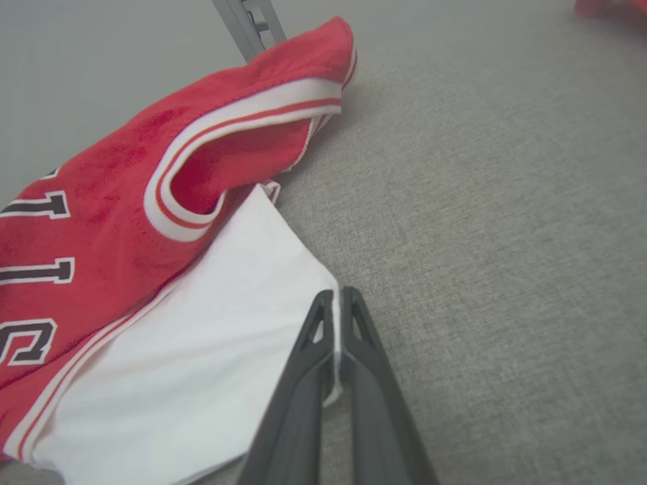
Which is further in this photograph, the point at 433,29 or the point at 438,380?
the point at 433,29

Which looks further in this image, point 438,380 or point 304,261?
point 304,261

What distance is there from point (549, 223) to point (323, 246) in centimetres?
8.3

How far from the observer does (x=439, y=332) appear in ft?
0.330

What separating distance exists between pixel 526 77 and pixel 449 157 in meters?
0.066

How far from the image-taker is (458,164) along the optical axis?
143mm

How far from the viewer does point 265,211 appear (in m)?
0.143

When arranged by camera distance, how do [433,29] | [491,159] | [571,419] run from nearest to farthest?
1. [571,419]
2. [491,159]
3. [433,29]

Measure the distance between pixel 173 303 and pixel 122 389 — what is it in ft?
0.117

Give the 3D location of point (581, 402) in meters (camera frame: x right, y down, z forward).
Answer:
(0.065, 0.040, 0.077)

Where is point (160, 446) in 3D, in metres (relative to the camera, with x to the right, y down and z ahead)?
(-0.052, 0.065, 0.101)

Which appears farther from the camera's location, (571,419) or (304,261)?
(304,261)

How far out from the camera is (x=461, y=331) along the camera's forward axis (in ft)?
0.323

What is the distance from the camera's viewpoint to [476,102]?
167mm

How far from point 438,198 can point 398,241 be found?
0.084ft

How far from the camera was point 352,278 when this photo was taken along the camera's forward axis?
12.5 centimetres

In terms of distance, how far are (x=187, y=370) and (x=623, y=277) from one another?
0.461 ft

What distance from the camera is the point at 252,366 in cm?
10.7

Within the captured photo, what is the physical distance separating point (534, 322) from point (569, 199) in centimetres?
5.0

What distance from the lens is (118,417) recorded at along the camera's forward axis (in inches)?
4.42

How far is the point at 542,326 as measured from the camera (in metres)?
0.091

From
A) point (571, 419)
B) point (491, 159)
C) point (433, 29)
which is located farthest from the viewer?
point (433, 29)

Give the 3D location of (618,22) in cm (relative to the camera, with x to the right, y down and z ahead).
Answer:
(15.4, -11.5, 17.0)
